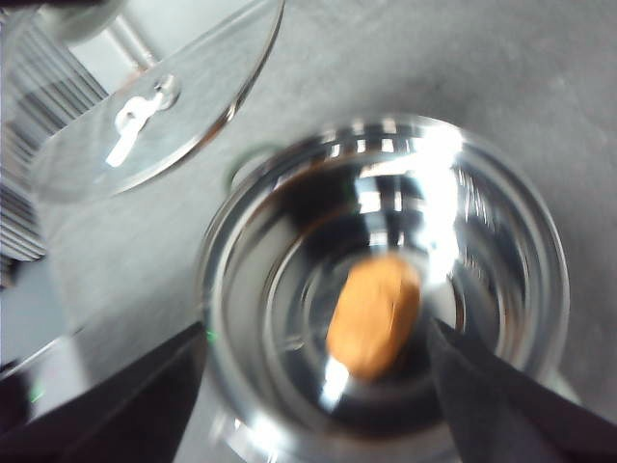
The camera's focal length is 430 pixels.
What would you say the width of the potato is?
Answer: 5.8 cm
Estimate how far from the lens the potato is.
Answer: 29.6 cm
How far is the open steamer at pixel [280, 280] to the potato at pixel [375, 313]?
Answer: 11.6 cm
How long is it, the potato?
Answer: 9.1 cm
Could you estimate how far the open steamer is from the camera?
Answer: 38.5 cm
